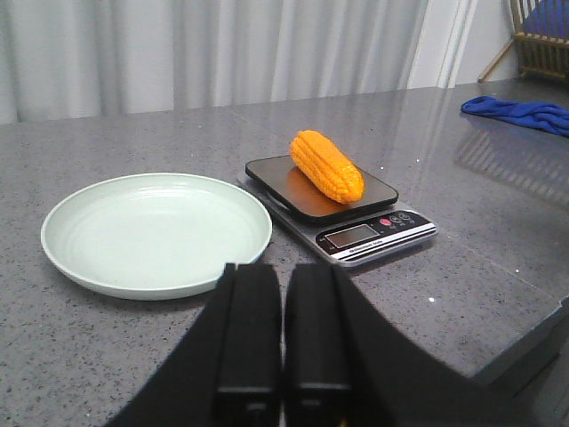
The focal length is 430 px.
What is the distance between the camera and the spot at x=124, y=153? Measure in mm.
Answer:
590 mm
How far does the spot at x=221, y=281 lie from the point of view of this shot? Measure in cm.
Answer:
10 cm
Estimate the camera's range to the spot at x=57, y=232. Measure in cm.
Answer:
38 cm
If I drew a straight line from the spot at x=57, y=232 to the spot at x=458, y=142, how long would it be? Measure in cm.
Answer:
64 cm
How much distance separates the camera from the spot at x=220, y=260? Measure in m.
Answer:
0.39 m
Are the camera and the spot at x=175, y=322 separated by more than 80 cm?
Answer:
no
